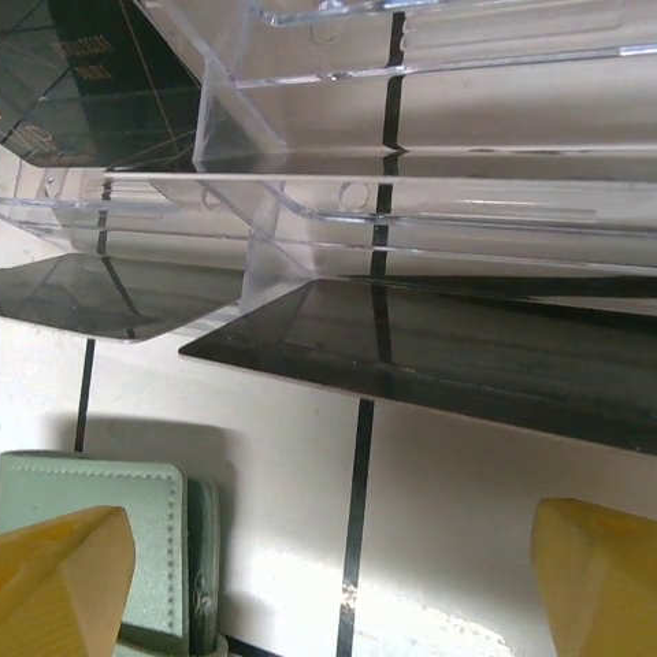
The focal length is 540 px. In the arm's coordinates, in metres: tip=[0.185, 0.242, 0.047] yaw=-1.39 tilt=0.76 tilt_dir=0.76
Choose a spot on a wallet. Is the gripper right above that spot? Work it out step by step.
Wallet: pixel (171, 612)
Spot straight below the gripper: (405, 502)
Error right in the picture ≈ -0.057 m
Error up in the picture ≈ -0.028 m
Picture right, in the arm's axes = (cos(yaw), sin(yaw)) = (cos(-1.39), sin(-1.39)) = (0.180, -0.984)
Picture up, in the arm's axes = (-sin(yaw), cos(yaw)) = (0.984, 0.180)
Move = error right × picture right + error up × picture up = -0.057 × (0.180, -0.984) + (-0.028) × (0.984, 0.180) = (-0.038, 0.051) m
New position = tip + move = (0.185, 0.242) + (-0.038, 0.051) = (0.147, 0.293) m
Distance to move = √((-0.038)² + 0.051²) = 0.064 m
Lined up (within 0.02 m)? 0.064 ≥ 0.02, so no
